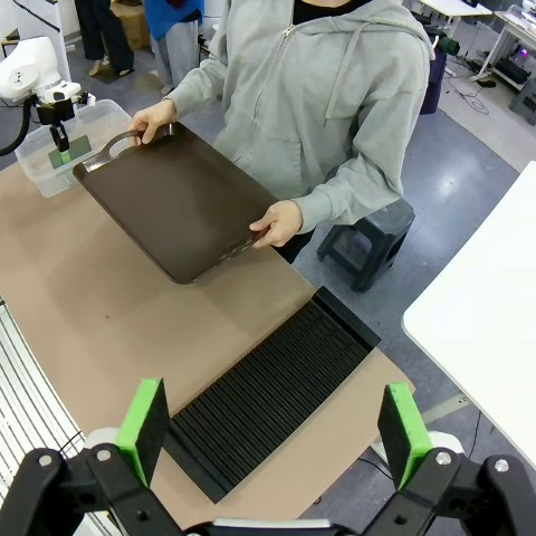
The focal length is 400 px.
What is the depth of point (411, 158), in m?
2.63
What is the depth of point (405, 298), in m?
2.02
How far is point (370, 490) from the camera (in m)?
1.51
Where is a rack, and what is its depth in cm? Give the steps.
Position in the image: (274, 385)
Edges: (240, 360), (299, 425)
Span in the image = √((299 - 240)² + (425 - 360)²) = 88 px
Real span ≈ 17.4 cm
Depth = focal length · real span / span in the image = 400 · 17.4 / 88 = 79.1 cm
